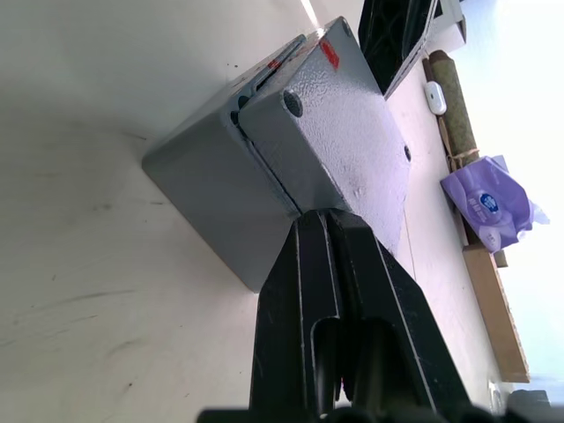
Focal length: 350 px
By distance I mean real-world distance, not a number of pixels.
The distance from the spot at column 20, row 285 to the spot at column 130, row 367 is 0.04 m.
The z-distance from the camera to the spot at column 307, row 152 is 0.09 m.
From the look of it, the spot at column 235, row 189 is 0.10 m from the camera.
Along the camera's viewing axis, the spot at column 20, row 285 is 0.08 m out.
